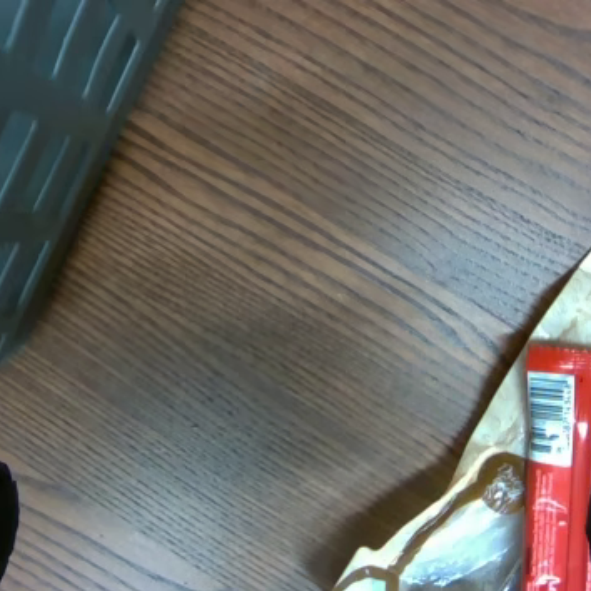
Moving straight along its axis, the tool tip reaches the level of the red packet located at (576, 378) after 0.09 m.
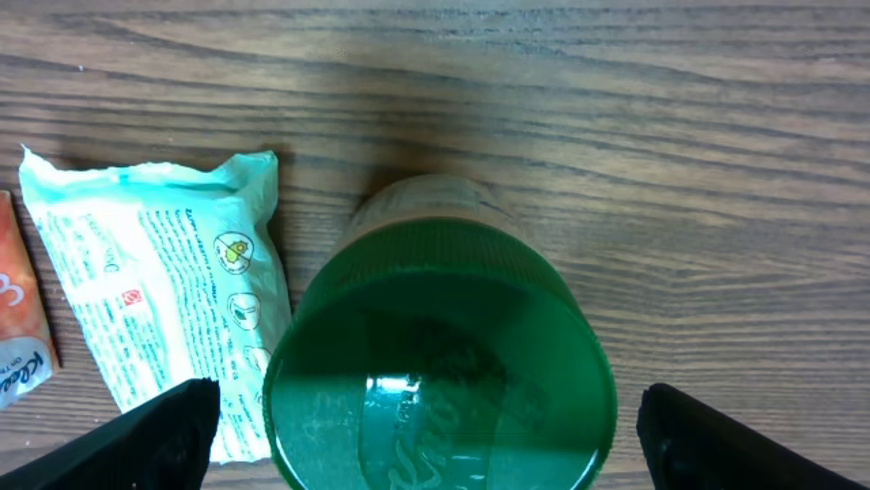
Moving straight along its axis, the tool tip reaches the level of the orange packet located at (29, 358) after 0.05 m.
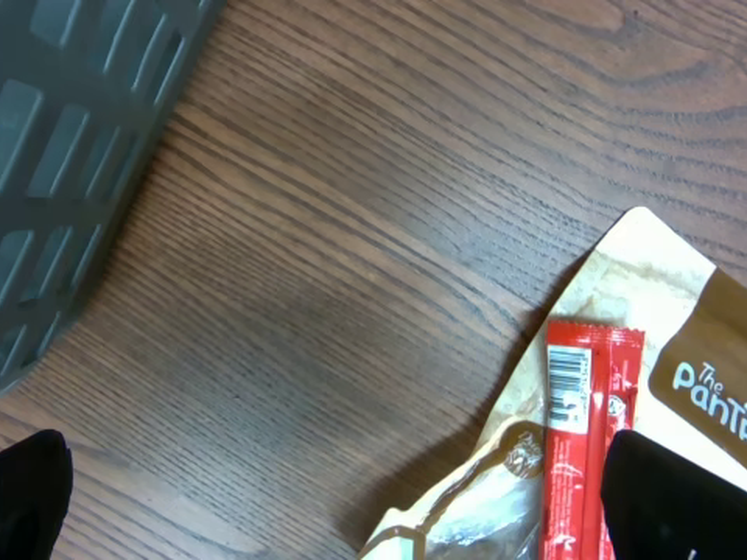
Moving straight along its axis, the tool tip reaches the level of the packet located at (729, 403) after 0.09 m.
